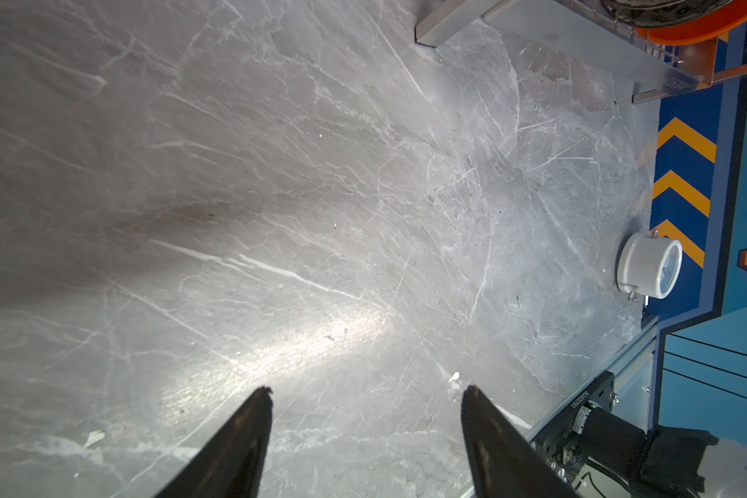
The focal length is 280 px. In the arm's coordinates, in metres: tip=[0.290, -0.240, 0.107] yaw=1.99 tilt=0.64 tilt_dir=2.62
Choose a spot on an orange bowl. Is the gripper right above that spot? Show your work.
Orange bowl: pixel (689, 33)
Spot straight below the gripper: (293, 317)
Offset right in the image ≈ 0.361 m
Offset up in the image ≈ 0.217 m
Image right, in the arm's axes = (cos(yaw), sin(yaw)) = (cos(1.99), sin(1.99)) = (-0.407, 0.913)
Image up, in the arm's axes = (-sin(yaw), cos(yaw)) = (-0.913, -0.407)
Move = offset right · image right + offset up · image up = 0.361 · (-0.407, 0.913) + 0.217 · (-0.913, -0.407) = (-0.345, 0.241) m
New position = tip + move = (0.290, -0.240) + (-0.345, 0.241) = (-0.055, 0.001) m
Length of the move = √((-0.345)² + 0.241²) = 0.421 m
Lined up (within 0.02 m)? 0.421 ≥ 0.02, so no
